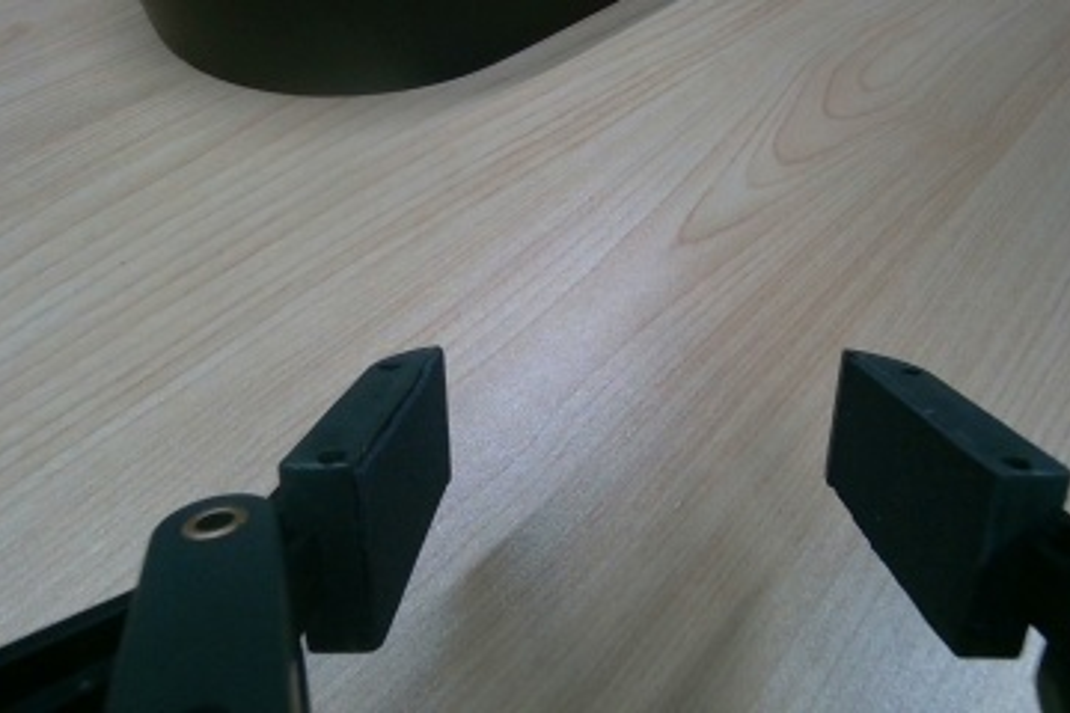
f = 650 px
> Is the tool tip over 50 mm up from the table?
No
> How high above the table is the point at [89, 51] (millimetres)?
0
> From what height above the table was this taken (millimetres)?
118
